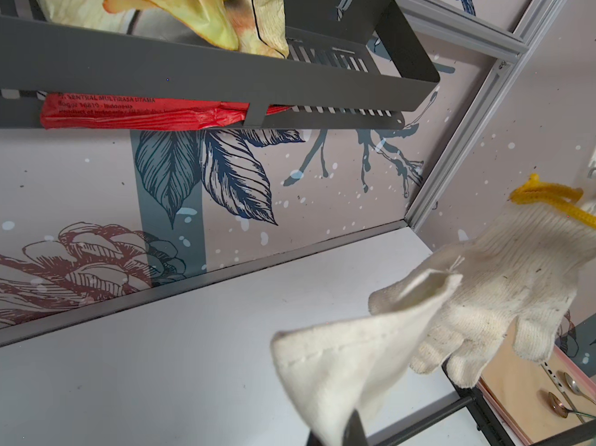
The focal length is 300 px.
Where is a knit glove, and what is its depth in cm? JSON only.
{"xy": [519, 264], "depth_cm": 18.1}
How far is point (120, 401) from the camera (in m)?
0.362
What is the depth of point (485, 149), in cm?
69.1
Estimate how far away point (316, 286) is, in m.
0.578
